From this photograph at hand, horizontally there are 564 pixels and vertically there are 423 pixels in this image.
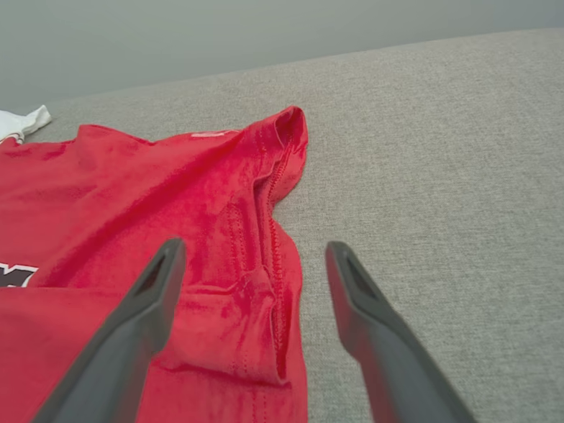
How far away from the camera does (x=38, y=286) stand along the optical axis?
0.590 ft

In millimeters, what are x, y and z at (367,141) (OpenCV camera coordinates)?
(59, -49, 255)

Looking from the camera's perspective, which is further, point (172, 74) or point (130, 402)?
point (172, 74)

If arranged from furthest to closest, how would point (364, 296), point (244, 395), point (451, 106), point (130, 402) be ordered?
point (451, 106)
point (244, 395)
point (364, 296)
point (130, 402)

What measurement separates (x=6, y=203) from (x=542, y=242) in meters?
0.345

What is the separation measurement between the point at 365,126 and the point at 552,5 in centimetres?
46.1

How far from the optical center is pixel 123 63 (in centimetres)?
57.9

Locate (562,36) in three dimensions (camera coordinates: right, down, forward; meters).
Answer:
(0.262, -0.164, 0.351)

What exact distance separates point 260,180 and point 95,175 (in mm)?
121

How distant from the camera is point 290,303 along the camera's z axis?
6.82 inches

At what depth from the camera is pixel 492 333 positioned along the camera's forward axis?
163mm

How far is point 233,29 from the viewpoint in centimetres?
53.8

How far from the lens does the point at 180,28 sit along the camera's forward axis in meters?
0.535

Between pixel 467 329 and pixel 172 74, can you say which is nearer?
pixel 467 329

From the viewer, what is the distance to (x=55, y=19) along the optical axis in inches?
20.49

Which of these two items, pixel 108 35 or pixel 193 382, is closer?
pixel 193 382

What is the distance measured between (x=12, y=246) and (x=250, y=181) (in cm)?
16.7

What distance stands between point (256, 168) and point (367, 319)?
0.549 ft

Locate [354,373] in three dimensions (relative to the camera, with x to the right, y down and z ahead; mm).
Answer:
(31, 71, 157)

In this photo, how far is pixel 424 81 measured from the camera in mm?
303

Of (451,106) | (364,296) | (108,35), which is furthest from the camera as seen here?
(108,35)

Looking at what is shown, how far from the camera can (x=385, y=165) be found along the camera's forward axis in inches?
9.30

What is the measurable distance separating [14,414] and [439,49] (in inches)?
16.55
